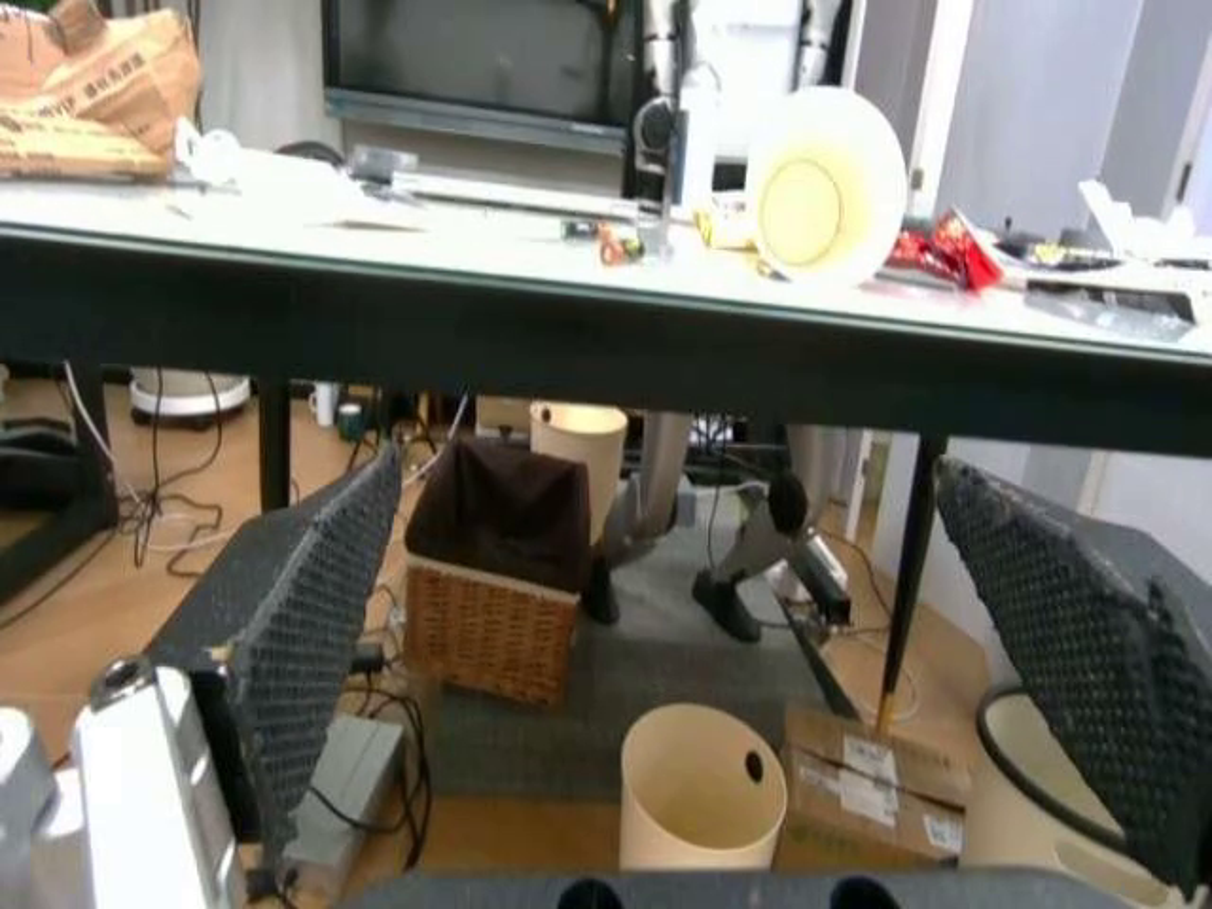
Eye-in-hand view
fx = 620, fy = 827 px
how long is the thing, the wicker basket
Give it in meters. -> 0.29 metres.
What is the Euclidean distance between the cup seen at [317, 406] and the wicker basket seen at [485, 633]? Give it in meters. -> 1.73 metres.
Tell me the distance from the viewpoint to the cup seen at [317, 406]. Give it in meters. -> 2.48 metres.
